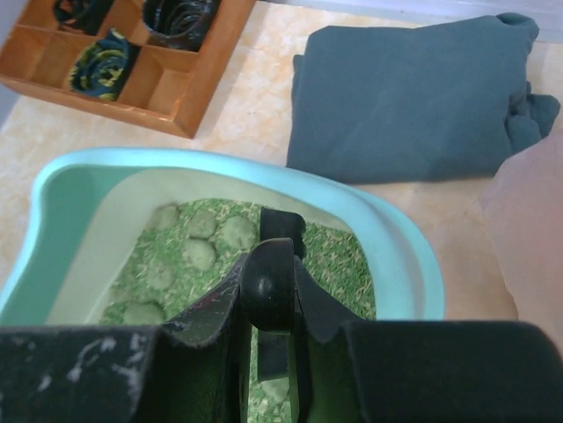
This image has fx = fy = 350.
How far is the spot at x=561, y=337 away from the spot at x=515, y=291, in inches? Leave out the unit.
1.2
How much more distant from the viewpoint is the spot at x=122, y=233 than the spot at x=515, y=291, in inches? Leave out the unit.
7.6
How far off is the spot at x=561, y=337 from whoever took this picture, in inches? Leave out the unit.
5.7
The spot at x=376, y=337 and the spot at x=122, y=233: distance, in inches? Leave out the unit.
14.8
